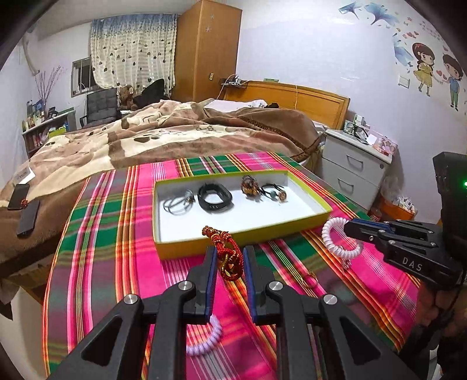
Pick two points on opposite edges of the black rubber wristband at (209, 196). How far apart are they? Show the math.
Actual size ~ 5.8 cm
Opposite edges: (197, 198), (231, 195)
Size in pixels = sqrt((231 - 197)**2 + (198 - 195)**2) = 34 px
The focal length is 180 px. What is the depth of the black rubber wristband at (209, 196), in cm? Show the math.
Depth = focal length * actual size / size in pixels = 180 * 5.8 / 34 = 30.7 cm
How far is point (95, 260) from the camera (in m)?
0.184
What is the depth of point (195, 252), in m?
0.215
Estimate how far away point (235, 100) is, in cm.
184.4
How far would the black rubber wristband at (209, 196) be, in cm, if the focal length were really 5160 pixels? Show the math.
Depth = focal length * actual size / size in pixels = 5160 * 5.8 / 34 = 880.2 cm
